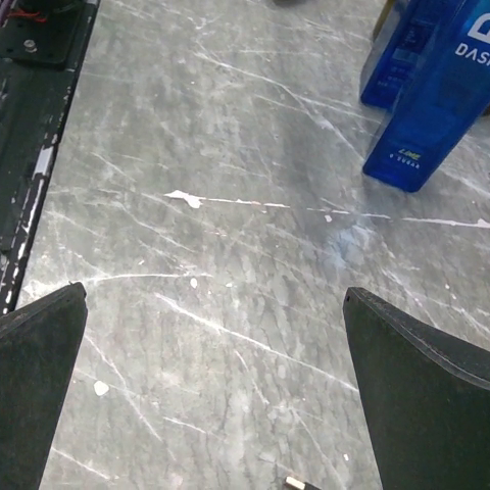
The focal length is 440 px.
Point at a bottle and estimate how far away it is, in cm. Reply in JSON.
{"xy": [484, 45], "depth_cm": 30.4}
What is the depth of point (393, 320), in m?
0.109
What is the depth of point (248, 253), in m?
0.384
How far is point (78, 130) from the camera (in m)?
0.424
